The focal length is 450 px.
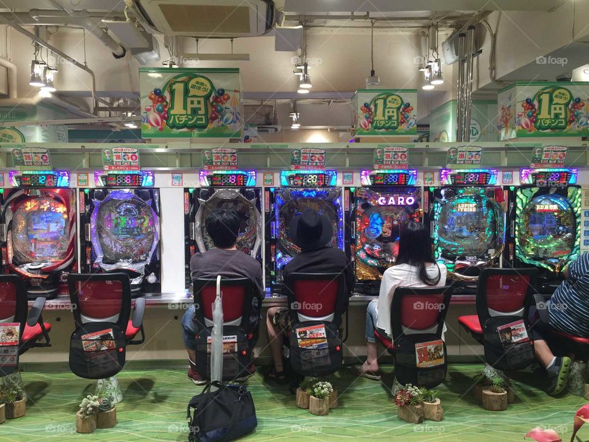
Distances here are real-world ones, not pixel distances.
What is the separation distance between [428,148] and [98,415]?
3342 mm

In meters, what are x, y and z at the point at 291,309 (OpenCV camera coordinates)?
(-0.02, 0.61, 3.12)

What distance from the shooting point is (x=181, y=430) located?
287 cm

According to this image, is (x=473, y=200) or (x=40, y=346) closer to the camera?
(x=40, y=346)

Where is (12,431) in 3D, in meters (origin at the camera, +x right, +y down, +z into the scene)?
(-1.76, 1.31, 2.83)

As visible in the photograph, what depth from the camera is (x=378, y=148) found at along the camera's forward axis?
386cm

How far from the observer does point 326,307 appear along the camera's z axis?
10.1ft

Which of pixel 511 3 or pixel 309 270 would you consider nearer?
pixel 309 270

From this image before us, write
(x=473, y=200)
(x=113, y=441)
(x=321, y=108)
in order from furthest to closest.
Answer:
(x=321, y=108) > (x=473, y=200) > (x=113, y=441)

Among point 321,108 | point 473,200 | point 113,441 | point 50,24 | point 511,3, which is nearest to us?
point 113,441

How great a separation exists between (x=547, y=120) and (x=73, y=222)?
4290 mm

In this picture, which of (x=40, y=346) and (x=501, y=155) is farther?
(x=501, y=155)

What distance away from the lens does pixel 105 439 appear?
2.74 meters

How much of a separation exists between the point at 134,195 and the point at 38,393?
1.66 m

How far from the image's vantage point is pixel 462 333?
156 inches

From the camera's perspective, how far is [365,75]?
8.55 m

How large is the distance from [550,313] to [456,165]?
4.56ft

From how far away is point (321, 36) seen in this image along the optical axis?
8469 mm

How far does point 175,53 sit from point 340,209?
5.70 meters

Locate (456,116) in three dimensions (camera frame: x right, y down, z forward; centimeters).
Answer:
(264, -170, 739)

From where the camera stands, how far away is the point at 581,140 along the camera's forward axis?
13.8ft

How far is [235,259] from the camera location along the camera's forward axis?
3.12m

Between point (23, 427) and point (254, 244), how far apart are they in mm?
2007
